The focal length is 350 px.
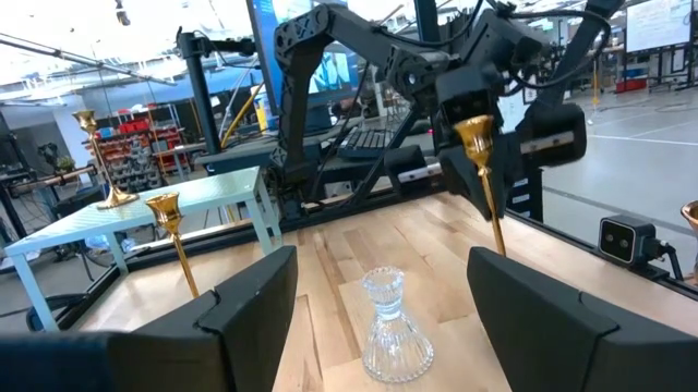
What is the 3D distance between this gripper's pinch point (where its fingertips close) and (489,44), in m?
0.277

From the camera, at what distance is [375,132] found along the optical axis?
1.078 meters

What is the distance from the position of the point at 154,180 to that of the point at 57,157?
0.872 metres

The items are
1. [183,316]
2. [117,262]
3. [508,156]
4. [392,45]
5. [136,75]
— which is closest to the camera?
[183,316]

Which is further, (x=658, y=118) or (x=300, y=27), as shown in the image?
(x=658, y=118)

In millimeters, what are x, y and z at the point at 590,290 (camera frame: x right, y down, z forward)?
(257, 99, 377)

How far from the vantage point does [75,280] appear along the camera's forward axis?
234.7 centimetres

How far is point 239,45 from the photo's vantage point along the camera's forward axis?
103.4 cm

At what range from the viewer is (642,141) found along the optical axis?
3.240 m

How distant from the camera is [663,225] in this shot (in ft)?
6.273

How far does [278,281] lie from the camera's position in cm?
8.6

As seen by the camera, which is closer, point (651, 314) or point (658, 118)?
point (651, 314)

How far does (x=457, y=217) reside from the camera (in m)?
0.631

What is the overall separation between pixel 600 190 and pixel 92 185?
14.170 ft

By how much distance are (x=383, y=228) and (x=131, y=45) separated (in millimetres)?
4007

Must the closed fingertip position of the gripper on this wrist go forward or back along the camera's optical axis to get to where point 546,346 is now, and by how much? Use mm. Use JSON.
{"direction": "back", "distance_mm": 39}

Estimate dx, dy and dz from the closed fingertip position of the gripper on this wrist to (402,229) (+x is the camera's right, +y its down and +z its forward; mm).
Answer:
(79, 35, 512)

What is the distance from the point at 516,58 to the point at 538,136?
7.5 centimetres

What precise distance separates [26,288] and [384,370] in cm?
49.2

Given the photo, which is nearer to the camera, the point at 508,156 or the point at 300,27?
the point at 508,156

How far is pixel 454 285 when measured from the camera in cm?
43.6

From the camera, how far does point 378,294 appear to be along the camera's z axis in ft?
1.021

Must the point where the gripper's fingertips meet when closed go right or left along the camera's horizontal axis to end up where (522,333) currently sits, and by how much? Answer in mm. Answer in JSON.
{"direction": "right", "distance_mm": 28}

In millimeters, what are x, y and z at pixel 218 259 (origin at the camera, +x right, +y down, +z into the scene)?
(-246, 113, 652)

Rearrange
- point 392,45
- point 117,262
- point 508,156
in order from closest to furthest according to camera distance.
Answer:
point 508,156 < point 392,45 < point 117,262

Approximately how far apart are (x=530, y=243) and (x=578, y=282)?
10.5 centimetres

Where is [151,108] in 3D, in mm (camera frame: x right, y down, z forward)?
(-2021, -911, 3527)
